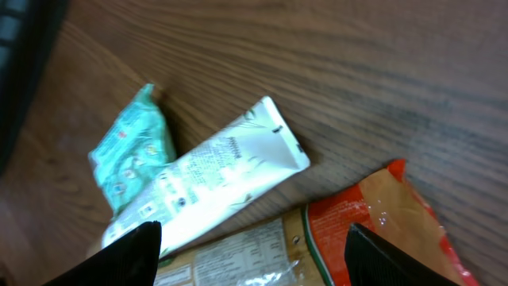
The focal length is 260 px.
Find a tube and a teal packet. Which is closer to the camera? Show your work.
Tube: at (251, 156), depth ≈ 17.8 cm
Teal packet: at (132, 154), depth ≈ 23.4 cm
Compare the depths: 17.8 < 23.4
Closer: tube
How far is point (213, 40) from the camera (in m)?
0.241
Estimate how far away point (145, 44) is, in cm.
27.8
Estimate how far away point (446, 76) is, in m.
0.165
